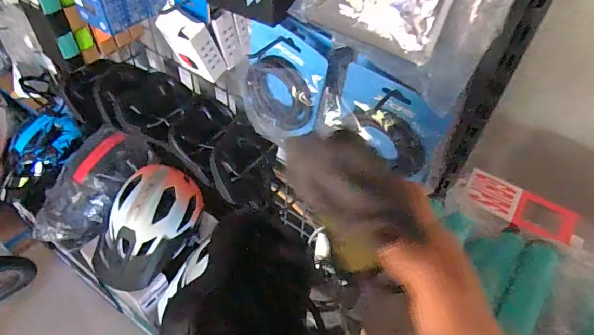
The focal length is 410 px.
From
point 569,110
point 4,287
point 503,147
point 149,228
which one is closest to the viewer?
point 569,110

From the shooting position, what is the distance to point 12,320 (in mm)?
1308

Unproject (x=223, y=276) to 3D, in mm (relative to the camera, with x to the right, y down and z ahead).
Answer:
(-56, 84, 313)

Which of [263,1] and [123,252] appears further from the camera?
[123,252]

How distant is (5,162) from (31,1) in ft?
2.119

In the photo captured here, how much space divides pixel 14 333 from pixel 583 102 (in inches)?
64.48

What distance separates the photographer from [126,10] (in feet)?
2.143

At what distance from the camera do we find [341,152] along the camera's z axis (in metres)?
0.275

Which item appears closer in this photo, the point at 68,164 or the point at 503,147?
the point at 503,147

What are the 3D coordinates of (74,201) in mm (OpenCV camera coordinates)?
(-577, 88, 1059)

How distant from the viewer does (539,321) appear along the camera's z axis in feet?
1.300

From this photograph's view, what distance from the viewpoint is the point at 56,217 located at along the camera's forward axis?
1082 millimetres

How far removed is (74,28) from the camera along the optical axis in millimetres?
741

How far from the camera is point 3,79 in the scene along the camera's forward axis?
4.148 feet

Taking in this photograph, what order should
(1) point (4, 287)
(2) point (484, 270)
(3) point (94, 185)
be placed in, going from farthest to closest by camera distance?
(1) point (4, 287) > (3) point (94, 185) > (2) point (484, 270)

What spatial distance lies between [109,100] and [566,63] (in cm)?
82.2

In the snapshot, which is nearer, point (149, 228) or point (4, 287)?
point (149, 228)

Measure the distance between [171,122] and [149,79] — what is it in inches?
5.13

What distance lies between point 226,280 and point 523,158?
63.9cm

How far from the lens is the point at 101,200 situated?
1.079 metres

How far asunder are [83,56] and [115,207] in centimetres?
37.1

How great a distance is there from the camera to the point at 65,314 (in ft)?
4.725

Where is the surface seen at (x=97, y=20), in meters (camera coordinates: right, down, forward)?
(-0.315, -0.232, 0.645)
